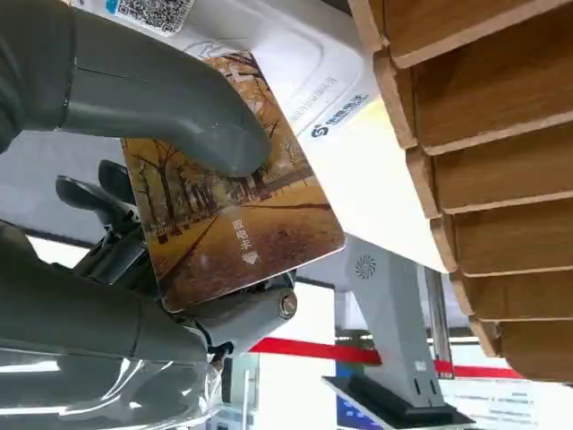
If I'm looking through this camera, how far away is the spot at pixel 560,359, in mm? 151 mm.
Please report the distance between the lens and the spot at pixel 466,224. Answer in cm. 13.4 cm.
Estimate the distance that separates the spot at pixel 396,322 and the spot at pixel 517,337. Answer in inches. 48.8 in.
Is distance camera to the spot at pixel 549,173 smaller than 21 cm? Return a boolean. True
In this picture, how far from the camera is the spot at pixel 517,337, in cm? 16.1 cm.
